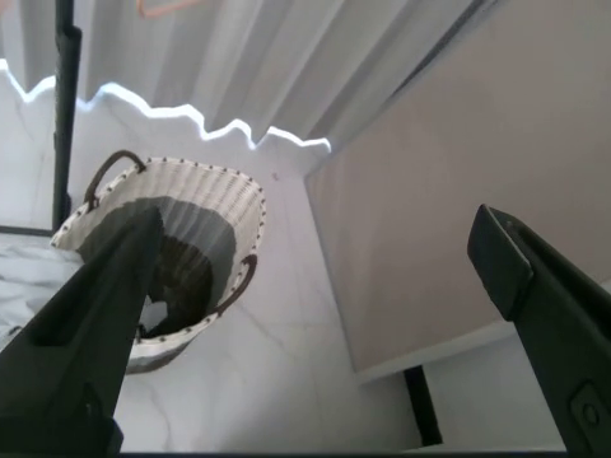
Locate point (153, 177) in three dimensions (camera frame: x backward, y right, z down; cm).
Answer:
(-86.2, -32.5, -11.0)

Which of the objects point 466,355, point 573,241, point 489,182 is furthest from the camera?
point 466,355

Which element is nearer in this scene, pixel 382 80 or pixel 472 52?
pixel 472 52

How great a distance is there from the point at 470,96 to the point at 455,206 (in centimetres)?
31.3

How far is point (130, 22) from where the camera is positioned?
1154 millimetres

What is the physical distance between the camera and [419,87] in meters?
1.309

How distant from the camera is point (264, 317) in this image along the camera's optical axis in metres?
1.298

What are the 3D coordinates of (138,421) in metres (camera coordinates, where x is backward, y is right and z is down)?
(-0.993, -0.415, 0.480)

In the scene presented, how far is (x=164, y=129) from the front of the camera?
4.708 ft

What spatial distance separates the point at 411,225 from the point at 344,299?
36.4 centimetres

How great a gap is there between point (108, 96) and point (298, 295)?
936mm

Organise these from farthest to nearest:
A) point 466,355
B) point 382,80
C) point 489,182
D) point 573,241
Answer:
point 382,80 → point 466,355 → point 489,182 → point 573,241

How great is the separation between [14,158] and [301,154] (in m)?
1.016

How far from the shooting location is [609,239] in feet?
2.851

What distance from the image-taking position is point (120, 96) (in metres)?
1.370

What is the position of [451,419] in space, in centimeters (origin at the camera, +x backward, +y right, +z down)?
(-128.6, 45.4, 59.3)

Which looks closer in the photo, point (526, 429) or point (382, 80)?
point (526, 429)

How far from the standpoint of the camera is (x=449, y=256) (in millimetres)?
1149

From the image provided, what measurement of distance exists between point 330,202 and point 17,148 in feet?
3.382

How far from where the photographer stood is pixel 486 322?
1048mm

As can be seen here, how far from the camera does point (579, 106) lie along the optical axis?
943 mm

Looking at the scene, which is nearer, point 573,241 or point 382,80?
point 573,241

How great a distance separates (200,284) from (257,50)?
74.0 cm
